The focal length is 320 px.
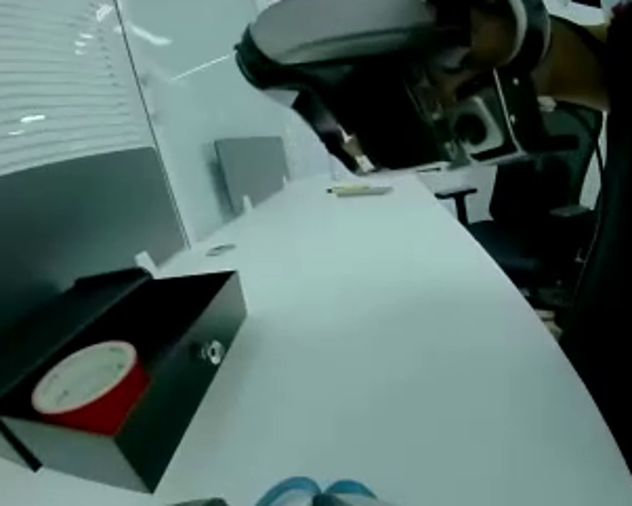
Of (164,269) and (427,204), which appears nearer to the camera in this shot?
(164,269)

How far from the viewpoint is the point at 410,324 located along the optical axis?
11.46 inches

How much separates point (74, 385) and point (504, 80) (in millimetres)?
361

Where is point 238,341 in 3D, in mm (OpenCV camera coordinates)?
(-78, 87, 302)

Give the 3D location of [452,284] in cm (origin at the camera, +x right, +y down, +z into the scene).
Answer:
(15.7, 3.1, 35.8)

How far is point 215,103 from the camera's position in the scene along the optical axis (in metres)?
1.012

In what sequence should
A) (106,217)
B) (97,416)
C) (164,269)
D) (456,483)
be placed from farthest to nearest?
(164,269) → (106,217) → (97,416) → (456,483)

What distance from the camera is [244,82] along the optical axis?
1.302 meters

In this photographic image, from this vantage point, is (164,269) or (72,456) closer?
(72,456)

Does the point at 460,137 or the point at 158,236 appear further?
the point at 158,236

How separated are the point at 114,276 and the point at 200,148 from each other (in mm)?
638

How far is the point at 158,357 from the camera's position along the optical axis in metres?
0.293

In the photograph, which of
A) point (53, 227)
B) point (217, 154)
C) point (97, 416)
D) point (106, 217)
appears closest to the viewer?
point (97, 416)

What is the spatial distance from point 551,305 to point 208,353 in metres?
1.683

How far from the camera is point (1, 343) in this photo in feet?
0.742

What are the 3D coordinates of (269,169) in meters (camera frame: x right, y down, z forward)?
(-0.189, -0.360, 1.363)

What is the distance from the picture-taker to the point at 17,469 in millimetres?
146

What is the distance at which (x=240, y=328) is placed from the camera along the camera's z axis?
32.7 cm

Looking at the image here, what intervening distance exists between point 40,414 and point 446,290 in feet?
1.286

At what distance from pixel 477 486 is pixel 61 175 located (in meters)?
0.585

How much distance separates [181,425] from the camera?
0.185 m

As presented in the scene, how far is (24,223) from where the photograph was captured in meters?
0.322

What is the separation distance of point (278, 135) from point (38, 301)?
4.915ft
